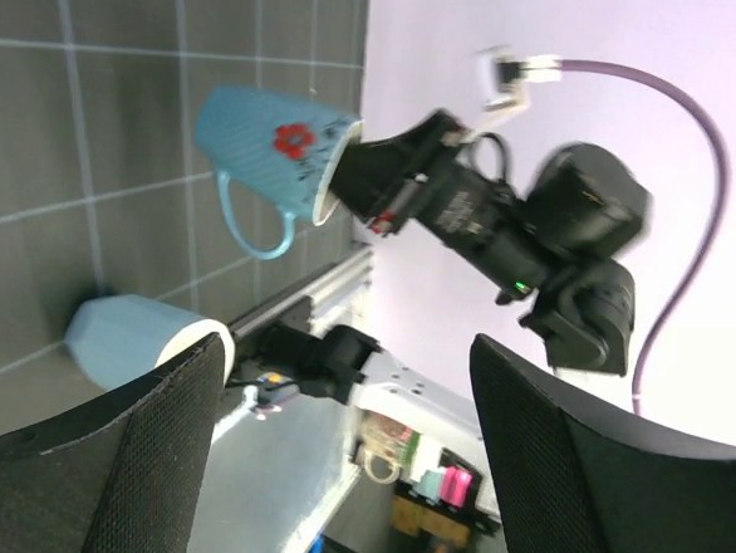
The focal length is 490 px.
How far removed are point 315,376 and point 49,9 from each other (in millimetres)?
419

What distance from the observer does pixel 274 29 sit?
1.703 ft

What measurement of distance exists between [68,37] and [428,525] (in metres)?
4.872

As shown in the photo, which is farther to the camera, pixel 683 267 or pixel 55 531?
pixel 683 267

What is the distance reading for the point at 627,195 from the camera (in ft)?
1.011

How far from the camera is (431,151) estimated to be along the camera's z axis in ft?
1.134

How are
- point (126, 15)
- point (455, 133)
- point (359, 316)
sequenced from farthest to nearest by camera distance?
1. point (359, 316)
2. point (126, 15)
3. point (455, 133)

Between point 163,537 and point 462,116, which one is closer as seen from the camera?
point 163,537

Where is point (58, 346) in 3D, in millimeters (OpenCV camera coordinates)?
(-246, 55, 382)

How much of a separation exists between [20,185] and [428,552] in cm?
500.6

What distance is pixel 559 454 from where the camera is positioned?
8.1cm

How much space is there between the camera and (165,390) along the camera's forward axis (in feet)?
0.313

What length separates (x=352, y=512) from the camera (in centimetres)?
366.6

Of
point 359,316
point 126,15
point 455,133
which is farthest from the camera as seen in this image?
point 359,316

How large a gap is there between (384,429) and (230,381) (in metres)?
0.545

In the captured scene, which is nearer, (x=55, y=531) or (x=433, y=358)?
(x=55, y=531)

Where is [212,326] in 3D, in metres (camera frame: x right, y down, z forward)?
(-0.119, 0.038, 0.375)

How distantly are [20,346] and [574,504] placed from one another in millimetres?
402

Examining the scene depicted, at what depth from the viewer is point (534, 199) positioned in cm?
33.0

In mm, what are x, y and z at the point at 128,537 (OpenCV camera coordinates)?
(-39, 42, 78)

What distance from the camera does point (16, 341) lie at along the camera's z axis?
35.1cm

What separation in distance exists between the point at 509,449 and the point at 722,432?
824 mm

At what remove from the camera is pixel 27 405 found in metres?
0.370
